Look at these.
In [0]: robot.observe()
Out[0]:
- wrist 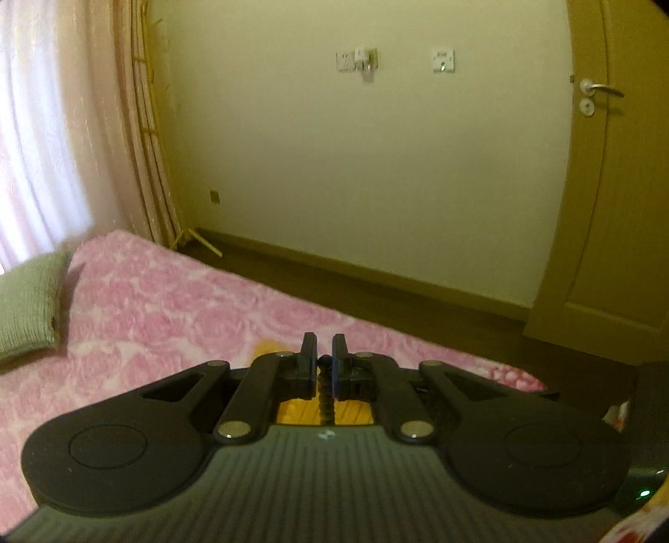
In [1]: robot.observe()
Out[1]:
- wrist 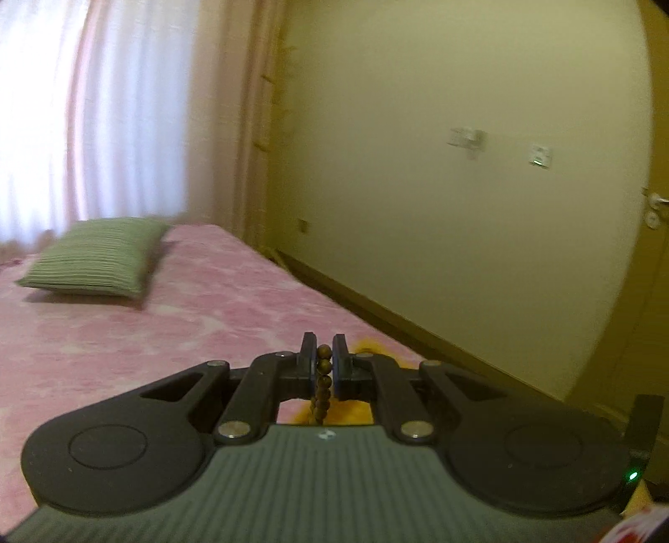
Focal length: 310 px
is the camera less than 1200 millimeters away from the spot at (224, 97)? No
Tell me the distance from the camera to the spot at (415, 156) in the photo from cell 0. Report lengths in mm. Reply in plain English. The range from the camera to the spot at (415, 156) in the photo from cell 0 is 1117 millimeters.
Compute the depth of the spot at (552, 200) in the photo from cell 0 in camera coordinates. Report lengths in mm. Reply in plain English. The scene depth at the spot at (552, 200) in the photo from cell 0 is 899 millimeters.
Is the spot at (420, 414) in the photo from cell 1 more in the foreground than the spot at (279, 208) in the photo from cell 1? Yes
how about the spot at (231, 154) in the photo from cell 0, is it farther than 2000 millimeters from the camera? No
